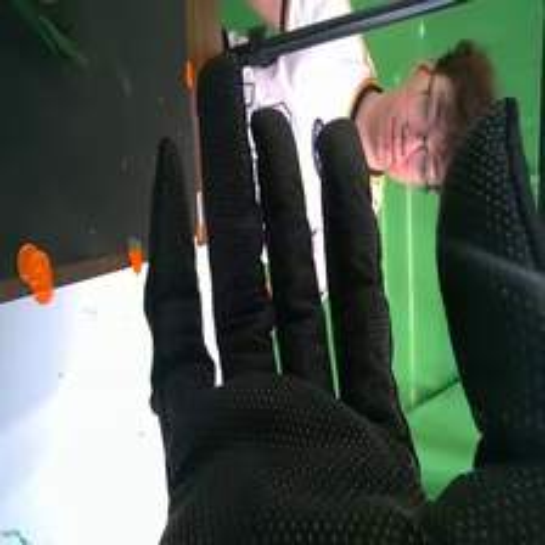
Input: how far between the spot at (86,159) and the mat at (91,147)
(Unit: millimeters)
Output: About 7 mm apart.
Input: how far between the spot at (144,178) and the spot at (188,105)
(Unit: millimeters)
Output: About 103 mm apart.
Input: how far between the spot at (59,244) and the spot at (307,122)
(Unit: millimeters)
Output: About 684 mm apart.
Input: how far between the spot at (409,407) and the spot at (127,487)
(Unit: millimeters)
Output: About 1235 mm apart.
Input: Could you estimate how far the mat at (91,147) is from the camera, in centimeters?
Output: Looks like 19.2 cm.
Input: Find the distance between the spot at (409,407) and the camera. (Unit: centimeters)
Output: Around 119.5 cm.
